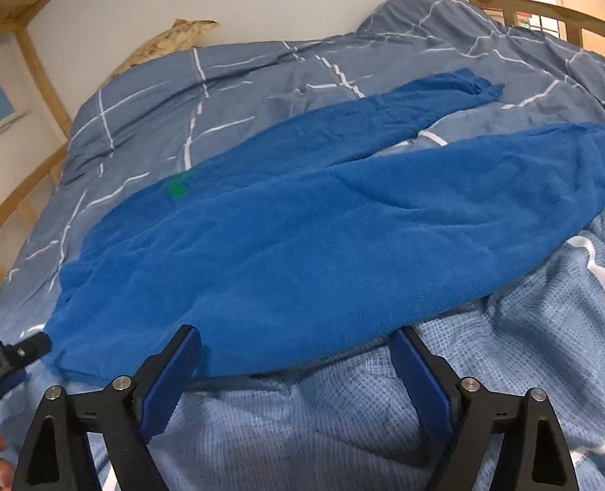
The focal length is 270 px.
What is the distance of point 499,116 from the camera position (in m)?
0.215

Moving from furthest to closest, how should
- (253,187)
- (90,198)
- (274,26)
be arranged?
1. (274,26)
2. (90,198)
3. (253,187)

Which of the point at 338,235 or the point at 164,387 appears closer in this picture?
the point at 164,387

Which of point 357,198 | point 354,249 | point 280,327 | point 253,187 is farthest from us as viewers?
point 253,187

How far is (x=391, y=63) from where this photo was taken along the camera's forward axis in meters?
0.437

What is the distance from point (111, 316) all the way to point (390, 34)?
3.210 feet

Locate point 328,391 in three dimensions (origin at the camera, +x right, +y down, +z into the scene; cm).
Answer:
(1.1, 6.2, 10.3)

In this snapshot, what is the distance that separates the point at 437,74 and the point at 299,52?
666mm

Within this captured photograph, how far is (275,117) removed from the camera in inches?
14.53

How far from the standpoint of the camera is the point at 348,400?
0.096 metres

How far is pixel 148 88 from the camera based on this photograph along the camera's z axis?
625 millimetres

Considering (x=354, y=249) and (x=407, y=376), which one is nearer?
(x=407, y=376)

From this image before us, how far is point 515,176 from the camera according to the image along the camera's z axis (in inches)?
5.54

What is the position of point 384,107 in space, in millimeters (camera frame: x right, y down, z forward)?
(103, -171, 294)

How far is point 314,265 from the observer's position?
15.0 centimetres

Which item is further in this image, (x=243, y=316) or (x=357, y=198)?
(x=357, y=198)

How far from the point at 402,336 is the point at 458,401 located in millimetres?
41

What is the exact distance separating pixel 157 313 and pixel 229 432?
96mm

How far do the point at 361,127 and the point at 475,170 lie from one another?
152 mm

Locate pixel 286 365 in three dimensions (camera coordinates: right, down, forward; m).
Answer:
(-0.007, 0.054, 0.113)

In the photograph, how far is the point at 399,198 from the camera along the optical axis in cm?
16.8

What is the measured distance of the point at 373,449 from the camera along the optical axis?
0.076m

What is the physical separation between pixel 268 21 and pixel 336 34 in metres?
0.308
